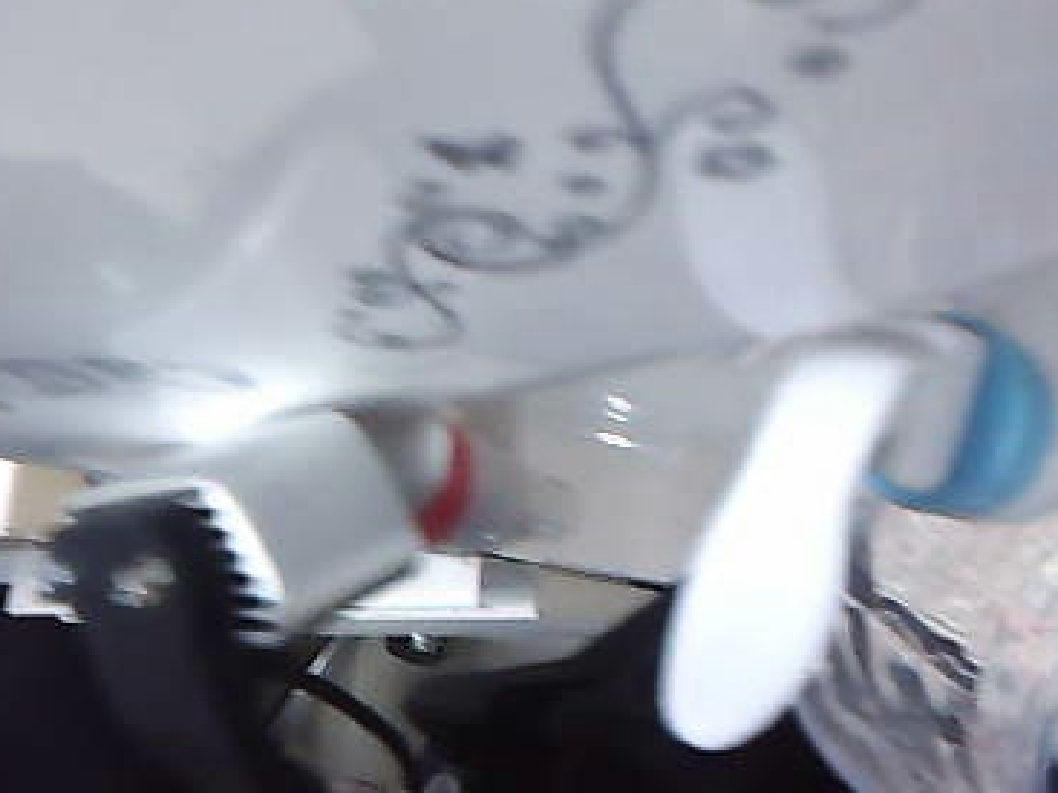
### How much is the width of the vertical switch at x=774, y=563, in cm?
1.8 centimeters.

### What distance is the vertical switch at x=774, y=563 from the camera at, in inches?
5.8 inches.

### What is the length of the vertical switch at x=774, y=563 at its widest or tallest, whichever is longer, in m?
0.049 meters.

